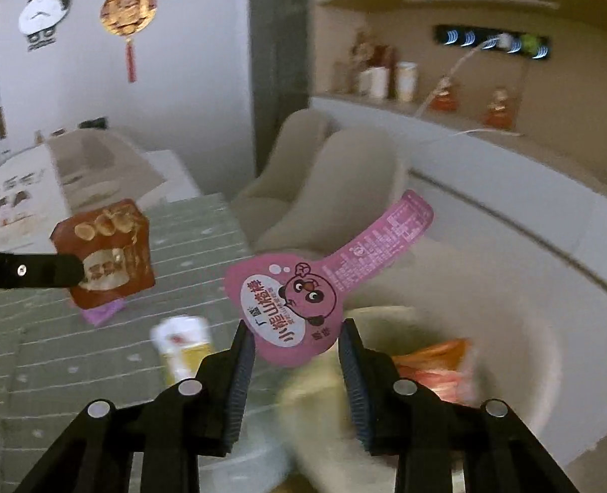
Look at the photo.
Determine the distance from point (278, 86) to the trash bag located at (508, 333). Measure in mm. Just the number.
1762
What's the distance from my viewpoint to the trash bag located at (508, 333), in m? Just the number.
0.286
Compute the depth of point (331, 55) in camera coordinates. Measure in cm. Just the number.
129.4
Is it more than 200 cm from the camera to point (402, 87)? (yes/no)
No
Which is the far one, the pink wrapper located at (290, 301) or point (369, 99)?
point (369, 99)
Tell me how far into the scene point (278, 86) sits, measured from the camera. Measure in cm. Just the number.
165.6
